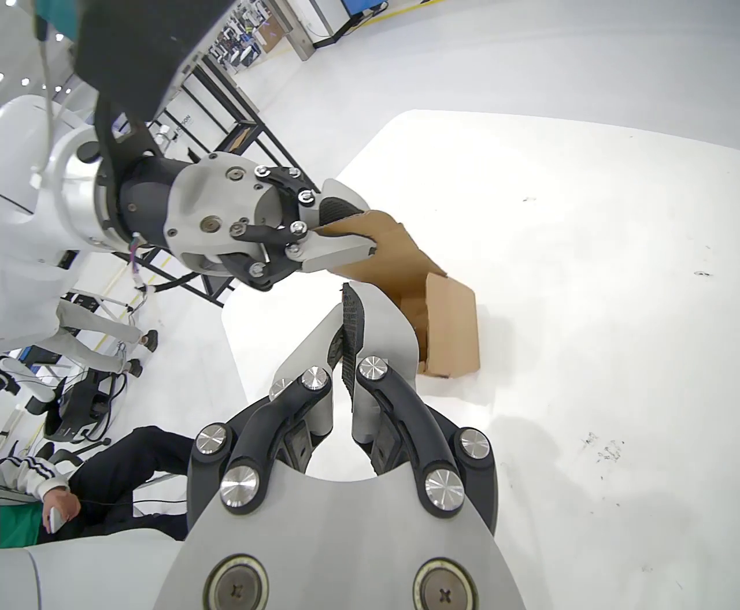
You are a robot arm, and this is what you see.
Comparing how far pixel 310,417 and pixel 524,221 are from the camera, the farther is pixel 524,221.
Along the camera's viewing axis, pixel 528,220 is 31.1 centimetres out.
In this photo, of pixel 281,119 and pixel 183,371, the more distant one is pixel 281,119.
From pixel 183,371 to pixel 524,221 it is 193.4 centimetres.
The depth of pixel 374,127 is 200.7 centimetres.
